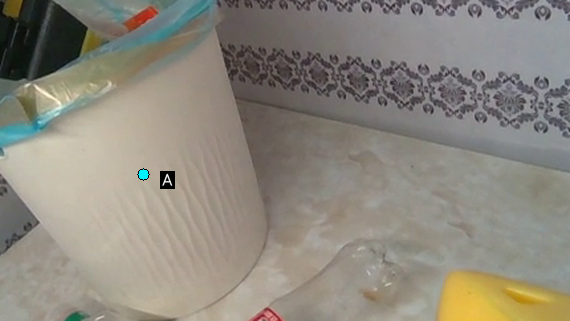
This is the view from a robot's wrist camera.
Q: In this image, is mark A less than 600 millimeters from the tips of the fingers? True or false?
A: true
